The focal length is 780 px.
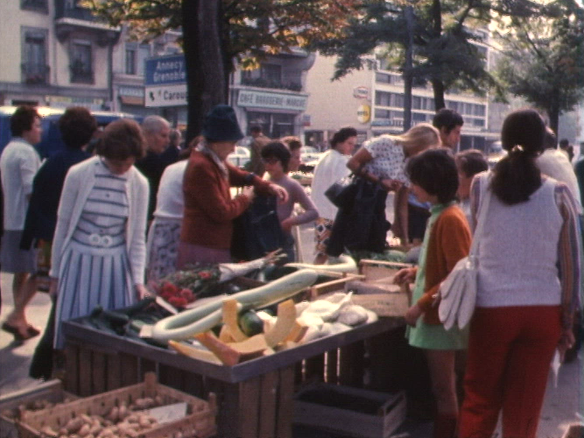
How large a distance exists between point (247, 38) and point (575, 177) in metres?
12.1

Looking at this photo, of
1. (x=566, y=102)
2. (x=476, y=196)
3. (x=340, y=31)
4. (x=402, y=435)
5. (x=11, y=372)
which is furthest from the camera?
(x=566, y=102)

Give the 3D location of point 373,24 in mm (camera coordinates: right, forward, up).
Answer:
(2849, 27203, 6819)

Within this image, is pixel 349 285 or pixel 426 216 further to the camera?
pixel 426 216

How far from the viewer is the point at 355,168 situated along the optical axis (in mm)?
5539

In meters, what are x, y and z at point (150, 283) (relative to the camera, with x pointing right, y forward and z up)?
(-0.79, 4.31, -0.36)

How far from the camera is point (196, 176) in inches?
174

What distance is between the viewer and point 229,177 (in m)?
5.02

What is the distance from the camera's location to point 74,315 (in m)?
4.14

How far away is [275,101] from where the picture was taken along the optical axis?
45.8m

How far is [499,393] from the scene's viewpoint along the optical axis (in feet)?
11.0

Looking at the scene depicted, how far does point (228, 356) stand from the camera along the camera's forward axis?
3.13 m

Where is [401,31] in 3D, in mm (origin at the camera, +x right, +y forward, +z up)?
(3732, 26500, 6414)

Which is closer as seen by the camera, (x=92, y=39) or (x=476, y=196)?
(x=476, y=196)

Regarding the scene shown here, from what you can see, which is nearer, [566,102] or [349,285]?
[349,285]

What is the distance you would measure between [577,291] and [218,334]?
1.64m

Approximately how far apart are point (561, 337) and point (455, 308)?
484 mm

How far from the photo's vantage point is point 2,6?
110ft

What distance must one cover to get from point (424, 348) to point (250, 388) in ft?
3.07

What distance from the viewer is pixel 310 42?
1847 centimetres

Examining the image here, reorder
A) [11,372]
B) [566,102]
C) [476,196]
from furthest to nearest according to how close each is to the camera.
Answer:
[566,102]
[11,372]
[476,196]

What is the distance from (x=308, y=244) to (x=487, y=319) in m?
9.94

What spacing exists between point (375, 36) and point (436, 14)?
2336 millimetres
